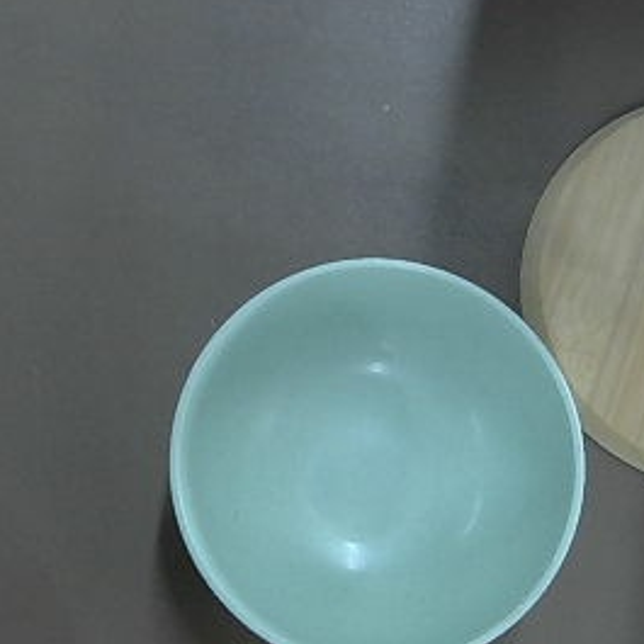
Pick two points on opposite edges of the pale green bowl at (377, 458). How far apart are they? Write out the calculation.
Real size: about 13.4 cm
Opposite edges: (171, 466), (582, 466)
Apparent size = 582 - 171 = 411 px
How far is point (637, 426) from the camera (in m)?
0.413
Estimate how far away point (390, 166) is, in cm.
43.7
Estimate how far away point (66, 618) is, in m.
0.414
